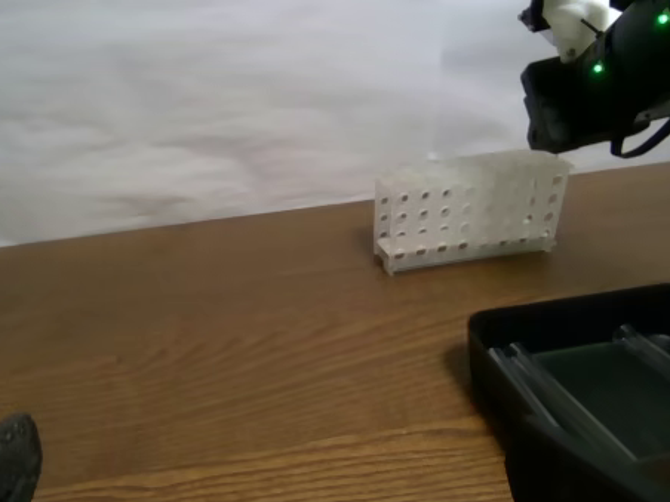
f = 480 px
- Can you estimate how wide the white perforated rack at (466, 208) actually is? In cm, please. A rough figure will do. Format: JSON
- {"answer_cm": 10}
- Estimate how far from the lens the white perforated rack at (466, 208) is. In cm, please. A rough figure will do. Format: JSON
- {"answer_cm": 46}
- Guess the length of the white perforated rack at (466, 208). In cm, please. A rough figure will do. Format: JSON
- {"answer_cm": 19}
